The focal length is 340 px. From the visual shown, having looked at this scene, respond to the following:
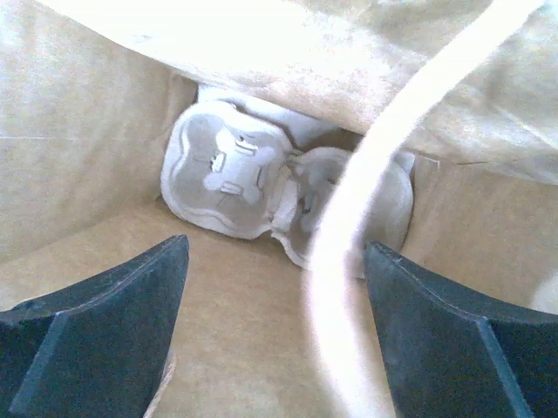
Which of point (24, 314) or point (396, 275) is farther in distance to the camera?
point (396, 275)

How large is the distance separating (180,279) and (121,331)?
5.3 cm

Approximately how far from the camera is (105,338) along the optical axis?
0.268 ft

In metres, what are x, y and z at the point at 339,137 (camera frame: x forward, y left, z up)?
(0.302, -0.052, 0.063)

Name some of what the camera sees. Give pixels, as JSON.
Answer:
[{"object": "pulp cup carrier", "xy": [253, 184]}]

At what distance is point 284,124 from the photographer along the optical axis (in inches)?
12.08

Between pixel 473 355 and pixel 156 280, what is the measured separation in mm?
93

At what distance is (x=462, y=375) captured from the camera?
0.231 feet

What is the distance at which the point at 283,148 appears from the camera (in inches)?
12.05

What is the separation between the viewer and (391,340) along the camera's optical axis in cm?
11.4

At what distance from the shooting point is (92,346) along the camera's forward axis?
76 millimetres

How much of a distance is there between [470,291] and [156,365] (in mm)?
101

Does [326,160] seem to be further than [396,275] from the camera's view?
Yes

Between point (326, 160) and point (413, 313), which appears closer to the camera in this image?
point (413, 313)

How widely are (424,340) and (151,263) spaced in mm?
85

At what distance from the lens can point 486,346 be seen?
62 millimetres

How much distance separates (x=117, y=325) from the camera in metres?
0.088

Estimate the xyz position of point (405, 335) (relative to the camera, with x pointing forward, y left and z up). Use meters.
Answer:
(0.102, -0.038, -0.038)
